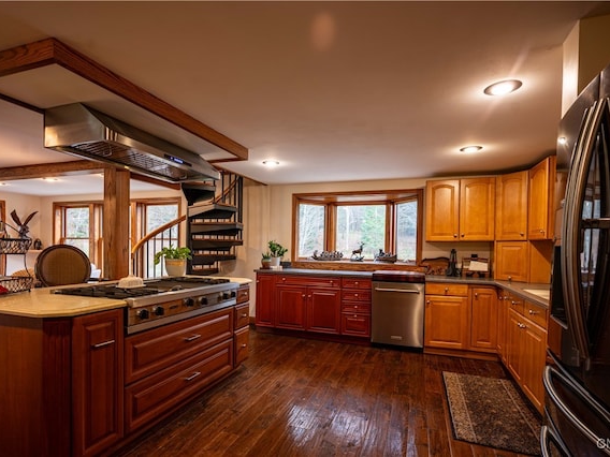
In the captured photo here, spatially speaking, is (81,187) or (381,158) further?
(81,187)

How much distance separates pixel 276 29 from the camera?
1.35 metres

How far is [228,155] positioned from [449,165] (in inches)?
101

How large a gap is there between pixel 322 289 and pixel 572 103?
3.38 meters

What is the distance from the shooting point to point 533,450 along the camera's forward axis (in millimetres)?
2030

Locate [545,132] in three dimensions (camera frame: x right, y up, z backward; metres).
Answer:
(1.93, 0.77, -2.61)

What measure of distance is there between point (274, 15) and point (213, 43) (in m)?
0.35

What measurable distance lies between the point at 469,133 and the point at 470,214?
160 cm

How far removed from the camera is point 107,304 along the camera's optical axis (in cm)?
179

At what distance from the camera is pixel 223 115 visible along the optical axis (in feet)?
7.55

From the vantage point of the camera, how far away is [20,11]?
1.24 meters

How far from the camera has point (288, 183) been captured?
16.8 feet

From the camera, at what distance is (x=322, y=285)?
425 cm

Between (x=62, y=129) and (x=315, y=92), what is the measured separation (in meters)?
1.61

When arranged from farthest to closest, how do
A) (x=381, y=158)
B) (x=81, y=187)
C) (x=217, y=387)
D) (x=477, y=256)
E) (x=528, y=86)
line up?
(x=81, y=187), (x=477, y=256), (x=381, y=158), (x=217, y=387), (x=528, y=86)

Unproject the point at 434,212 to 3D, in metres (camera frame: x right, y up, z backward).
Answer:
(1.67, 0.20, -4.15)

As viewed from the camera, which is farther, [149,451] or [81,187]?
[81,187]

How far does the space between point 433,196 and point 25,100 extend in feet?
13.4

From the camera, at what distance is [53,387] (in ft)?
5.14

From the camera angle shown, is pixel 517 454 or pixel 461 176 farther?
pixel 461 176

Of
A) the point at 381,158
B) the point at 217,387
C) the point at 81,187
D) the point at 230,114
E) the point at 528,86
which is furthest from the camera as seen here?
the point at 81,187

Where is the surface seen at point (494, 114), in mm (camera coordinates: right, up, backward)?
(1319, 797, -2254)

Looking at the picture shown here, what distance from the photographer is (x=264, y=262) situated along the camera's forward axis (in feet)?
15.5
